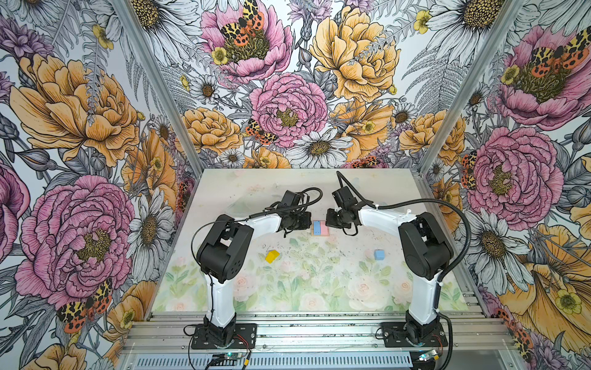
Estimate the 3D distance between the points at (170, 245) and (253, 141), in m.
0.586
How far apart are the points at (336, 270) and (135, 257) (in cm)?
70.4
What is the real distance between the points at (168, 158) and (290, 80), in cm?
59.7
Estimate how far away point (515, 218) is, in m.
0.751
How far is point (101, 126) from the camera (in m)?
0.647
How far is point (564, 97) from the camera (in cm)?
60.5
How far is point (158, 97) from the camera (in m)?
0.907
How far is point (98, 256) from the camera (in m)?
0.641
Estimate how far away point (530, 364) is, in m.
0.704
